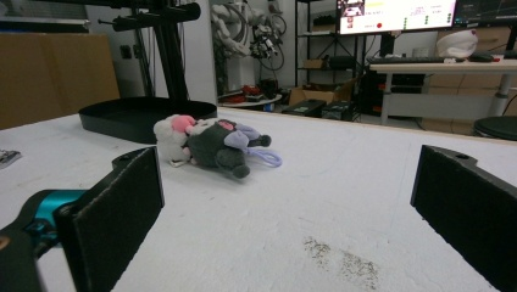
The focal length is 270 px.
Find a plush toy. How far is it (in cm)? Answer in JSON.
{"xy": [210, 142], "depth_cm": 28.4}
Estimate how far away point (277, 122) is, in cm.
47.5
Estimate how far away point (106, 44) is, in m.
1.886
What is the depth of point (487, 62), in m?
1.233
